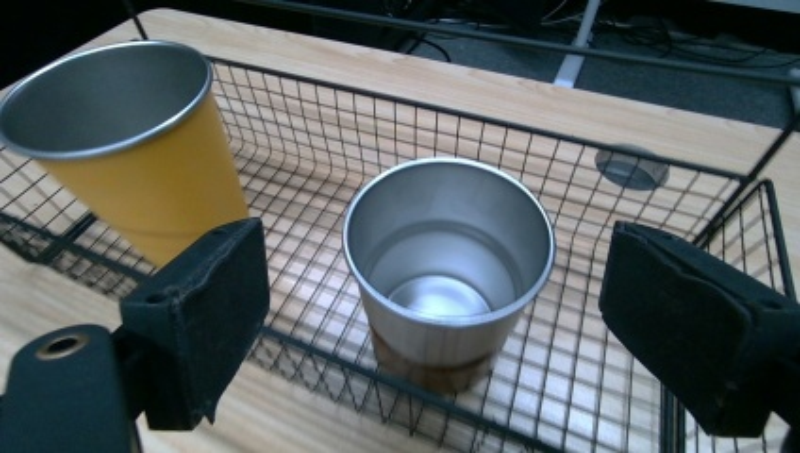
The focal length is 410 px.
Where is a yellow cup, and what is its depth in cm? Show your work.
Position in the image: (112, 116)
Edge pixels: (92, 52), (146, 258)
Size in the image = sqrt((146 - 92)^2 + (258 - 52)^2) = 213 px
True size ≈ 10.4 cm
Depth = focal length * true size / size in the image = 410 * 10.4 / 213 = 20.0 cm
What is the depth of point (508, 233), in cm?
18.8
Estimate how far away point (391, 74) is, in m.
0.38
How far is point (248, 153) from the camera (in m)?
0.32
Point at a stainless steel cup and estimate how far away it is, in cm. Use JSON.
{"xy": [451, 240], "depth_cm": 21.6}
